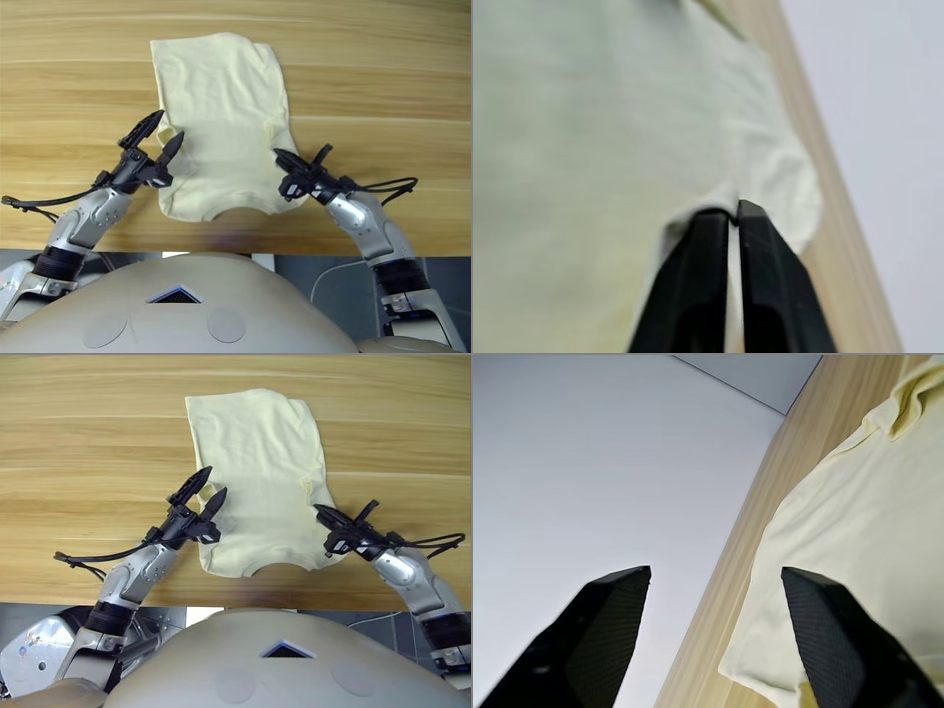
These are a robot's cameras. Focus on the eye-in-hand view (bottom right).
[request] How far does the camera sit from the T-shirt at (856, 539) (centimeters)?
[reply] 20.4 cm
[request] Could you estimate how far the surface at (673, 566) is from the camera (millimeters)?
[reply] 688 mm
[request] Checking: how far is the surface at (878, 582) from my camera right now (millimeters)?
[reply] 167 mm
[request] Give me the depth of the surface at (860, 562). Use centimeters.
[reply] 19.0 cm
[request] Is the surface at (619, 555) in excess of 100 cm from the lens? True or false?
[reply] False
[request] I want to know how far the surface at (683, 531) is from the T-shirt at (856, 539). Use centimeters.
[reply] 55.1 cm
